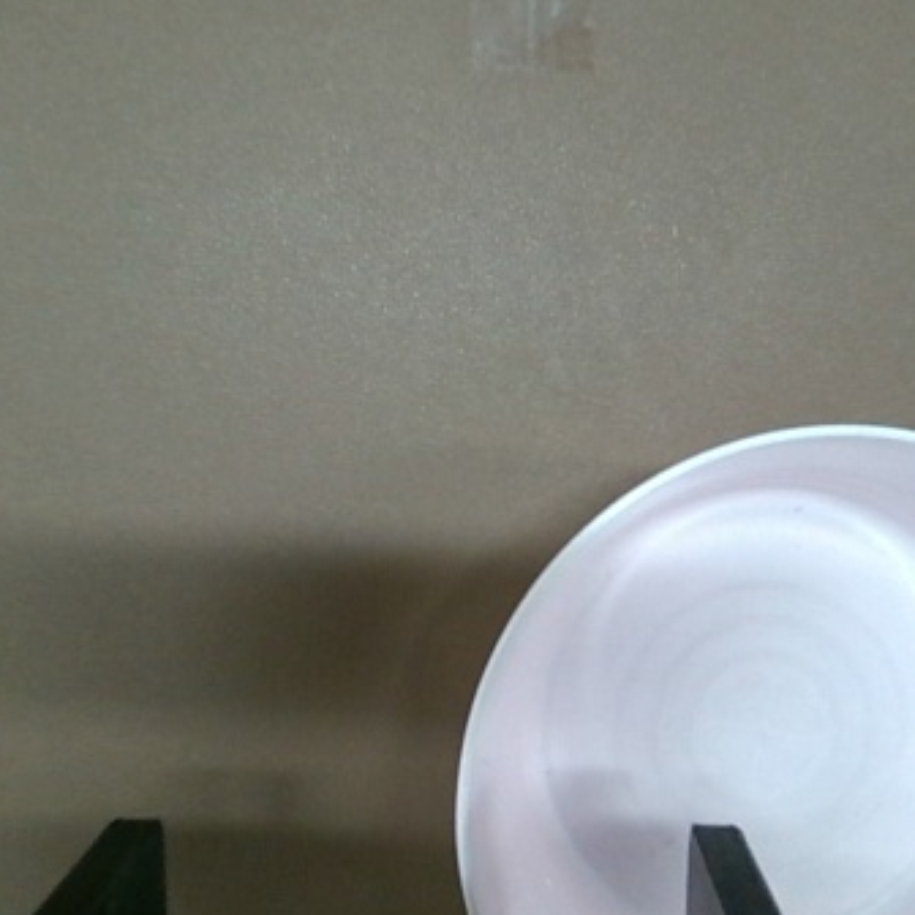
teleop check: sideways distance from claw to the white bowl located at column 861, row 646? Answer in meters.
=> My estimate is 0.080 m right.
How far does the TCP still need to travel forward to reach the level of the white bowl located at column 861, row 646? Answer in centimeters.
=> About 3.7 cm along the axis.
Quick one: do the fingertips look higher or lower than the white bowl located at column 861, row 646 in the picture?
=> The fingertips are lower in the picture.
